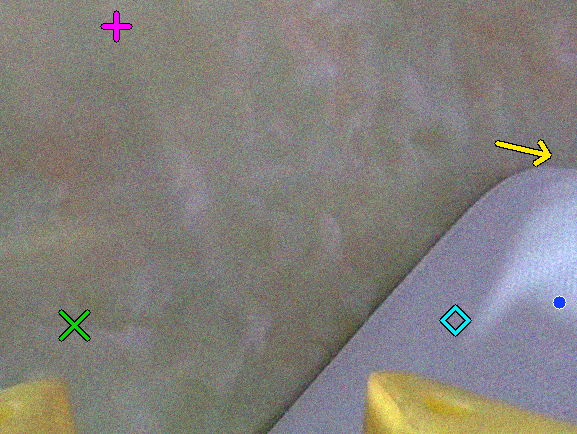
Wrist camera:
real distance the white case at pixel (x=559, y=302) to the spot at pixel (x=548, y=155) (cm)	8.3
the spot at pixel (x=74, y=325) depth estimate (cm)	16.1
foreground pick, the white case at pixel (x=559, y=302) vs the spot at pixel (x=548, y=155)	white case at pixel (x=559, y=302)
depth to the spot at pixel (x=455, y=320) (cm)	18.1
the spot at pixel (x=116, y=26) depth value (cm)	15.8
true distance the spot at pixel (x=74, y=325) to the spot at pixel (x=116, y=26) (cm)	7.5
